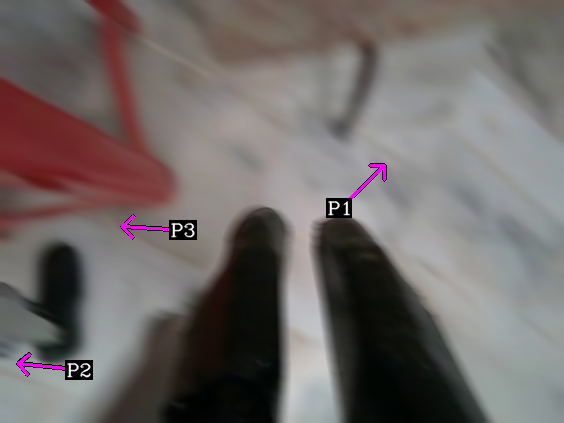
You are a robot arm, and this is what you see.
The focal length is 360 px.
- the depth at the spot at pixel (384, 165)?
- 664mm
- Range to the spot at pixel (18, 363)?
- 606mm
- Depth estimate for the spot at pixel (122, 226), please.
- 623mm
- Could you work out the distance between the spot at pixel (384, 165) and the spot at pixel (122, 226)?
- 486mm
